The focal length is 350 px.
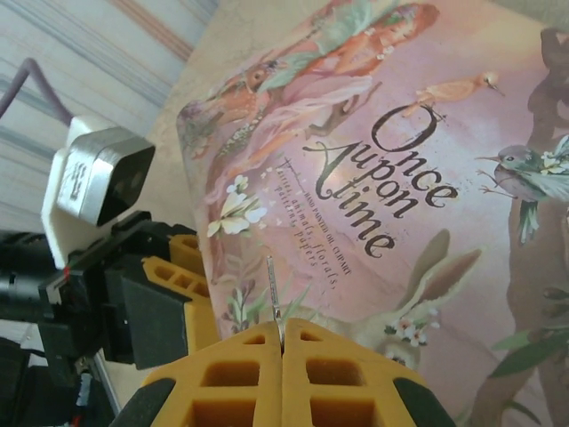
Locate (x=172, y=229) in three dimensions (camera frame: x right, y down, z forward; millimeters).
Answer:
(-72, 12, 229)

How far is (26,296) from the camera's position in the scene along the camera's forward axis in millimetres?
196

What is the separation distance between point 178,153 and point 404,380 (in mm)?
504

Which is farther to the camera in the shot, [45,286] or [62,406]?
[62,406]

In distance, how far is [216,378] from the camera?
0.073 meters

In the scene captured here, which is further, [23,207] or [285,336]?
[23,207]

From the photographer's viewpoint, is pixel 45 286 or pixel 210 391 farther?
pixel 45 286

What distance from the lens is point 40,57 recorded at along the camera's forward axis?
1.861ft

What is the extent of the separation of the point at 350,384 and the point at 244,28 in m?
0.563

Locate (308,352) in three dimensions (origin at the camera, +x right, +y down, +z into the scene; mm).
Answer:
(6, 30, 74)

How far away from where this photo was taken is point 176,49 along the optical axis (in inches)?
27.21

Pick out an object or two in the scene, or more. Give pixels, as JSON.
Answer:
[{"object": "tin lid", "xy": [391, 178]}, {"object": "key", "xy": [274, 294]}]

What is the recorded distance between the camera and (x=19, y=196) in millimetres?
600

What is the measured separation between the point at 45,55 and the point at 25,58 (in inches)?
1.14

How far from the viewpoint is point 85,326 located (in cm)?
17.9

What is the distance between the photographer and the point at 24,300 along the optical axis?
0.196 meters

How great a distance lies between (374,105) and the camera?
0.599ft

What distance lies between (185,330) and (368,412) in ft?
0.441
